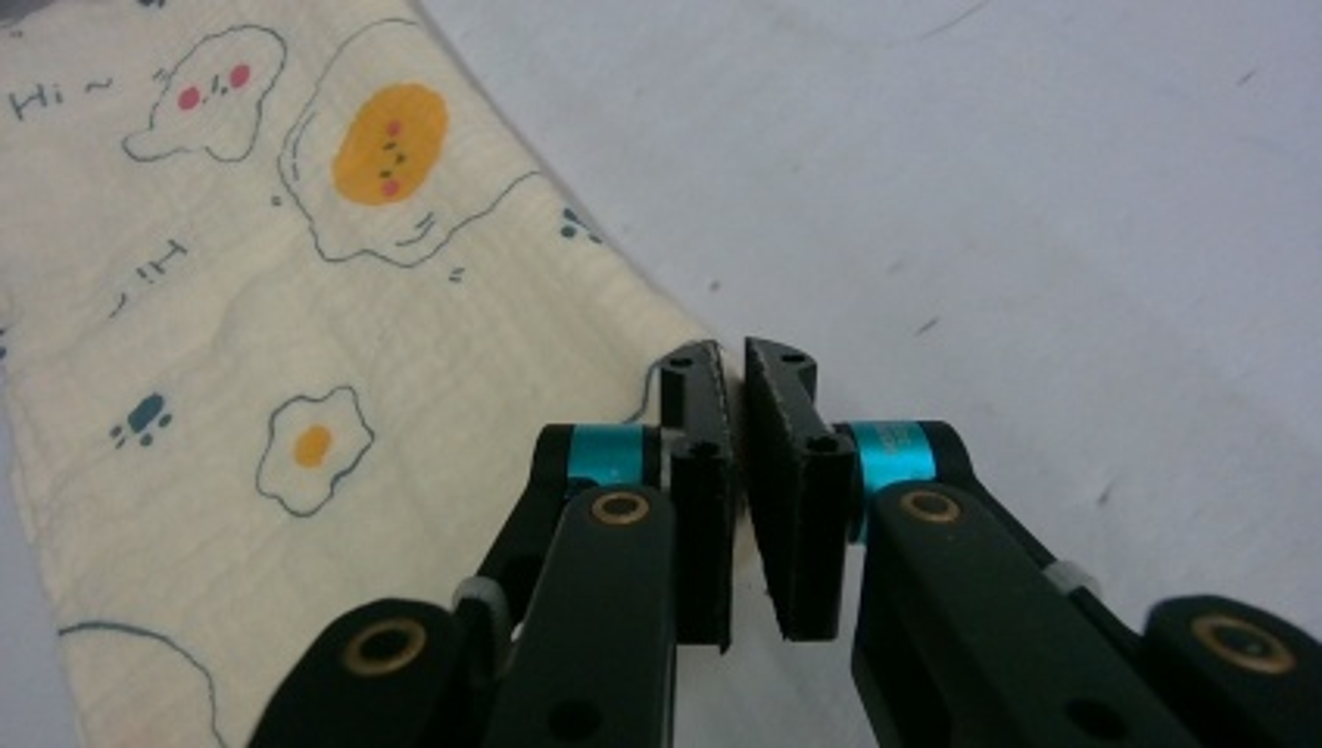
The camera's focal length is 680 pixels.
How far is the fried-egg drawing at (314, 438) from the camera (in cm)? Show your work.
True size ≈ 2.9 cm
Edges: (268, 497), (353, 390)
Size in the image = √((353 - 268)² + (497 - 390)²) = 137 px
Depth = focal length · true size / size in the image = 680 · 2.9 / 137 = 14.4 cm
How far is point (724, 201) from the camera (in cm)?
15.5
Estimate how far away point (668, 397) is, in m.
0.099
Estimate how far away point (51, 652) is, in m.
0.145
